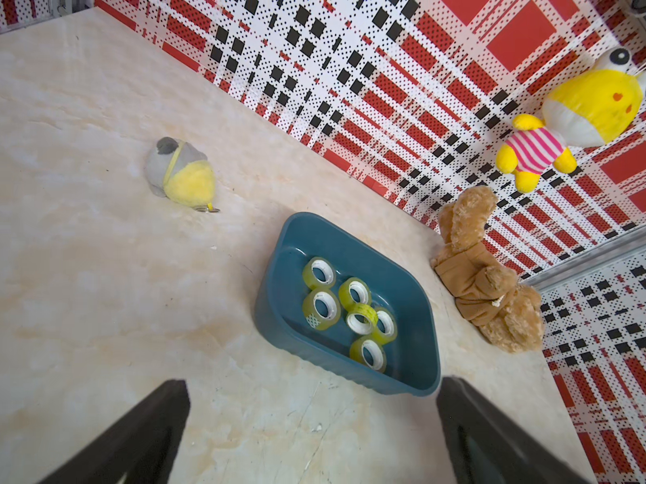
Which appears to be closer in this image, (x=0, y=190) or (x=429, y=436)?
(x=0, y=190)

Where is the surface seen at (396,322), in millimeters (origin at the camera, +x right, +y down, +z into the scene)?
(116, 120, 442)

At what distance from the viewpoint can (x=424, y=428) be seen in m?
0.372

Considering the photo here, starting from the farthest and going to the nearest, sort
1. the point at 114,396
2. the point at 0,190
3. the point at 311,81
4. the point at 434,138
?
1. the point at 434,138
2. the point at 311,81
3. the point at 0,190
4. the point at 114,396

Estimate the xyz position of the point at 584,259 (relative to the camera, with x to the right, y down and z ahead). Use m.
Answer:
(0.687, 0.042, 0.749)

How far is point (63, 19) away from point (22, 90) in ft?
0.560

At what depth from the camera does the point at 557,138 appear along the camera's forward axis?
46.8cm

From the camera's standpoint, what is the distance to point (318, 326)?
0.345 metres

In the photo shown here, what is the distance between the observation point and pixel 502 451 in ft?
0.222

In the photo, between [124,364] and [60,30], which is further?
[60,30]

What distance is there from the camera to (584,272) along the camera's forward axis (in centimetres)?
75.2

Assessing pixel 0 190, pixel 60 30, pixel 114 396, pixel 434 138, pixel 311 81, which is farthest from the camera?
pixel 434 138

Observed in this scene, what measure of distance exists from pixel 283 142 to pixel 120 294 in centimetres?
38.3

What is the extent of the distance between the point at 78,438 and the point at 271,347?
0.166m

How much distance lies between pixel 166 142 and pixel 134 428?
294mm

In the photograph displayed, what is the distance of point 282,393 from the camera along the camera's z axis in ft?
0.940

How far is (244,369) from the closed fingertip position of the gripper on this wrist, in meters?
0.210

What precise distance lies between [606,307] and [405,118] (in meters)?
0.662

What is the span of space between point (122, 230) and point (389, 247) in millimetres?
440

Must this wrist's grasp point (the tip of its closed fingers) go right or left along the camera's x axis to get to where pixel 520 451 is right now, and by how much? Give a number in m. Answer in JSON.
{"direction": "right", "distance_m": 0.048}

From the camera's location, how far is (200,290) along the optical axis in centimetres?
29.1

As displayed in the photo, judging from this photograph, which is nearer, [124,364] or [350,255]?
[124,364]

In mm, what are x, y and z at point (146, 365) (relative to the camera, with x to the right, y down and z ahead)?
(-154, 101, 231)

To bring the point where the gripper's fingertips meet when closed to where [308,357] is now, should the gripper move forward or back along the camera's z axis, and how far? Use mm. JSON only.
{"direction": "forward", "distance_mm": 200}

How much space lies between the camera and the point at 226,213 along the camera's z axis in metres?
0.364

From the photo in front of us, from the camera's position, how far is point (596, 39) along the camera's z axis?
1.452 ft

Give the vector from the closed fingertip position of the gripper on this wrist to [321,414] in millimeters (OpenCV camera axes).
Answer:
(2, 127, 205)
